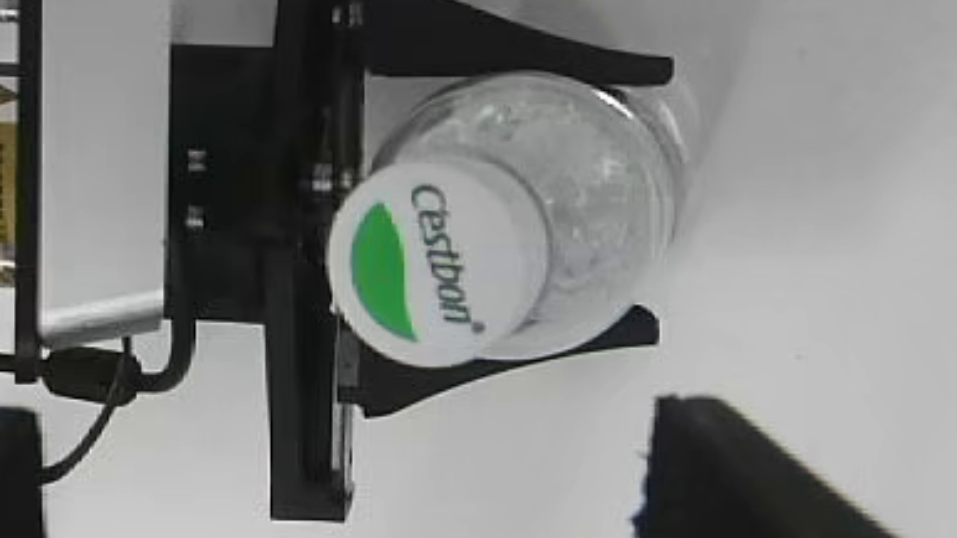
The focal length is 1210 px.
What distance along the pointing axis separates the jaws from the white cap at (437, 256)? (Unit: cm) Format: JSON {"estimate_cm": 5.7}
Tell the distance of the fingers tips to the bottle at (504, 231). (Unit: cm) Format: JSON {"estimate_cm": 6.2}
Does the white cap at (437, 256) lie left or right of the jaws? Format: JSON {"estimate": "right"}
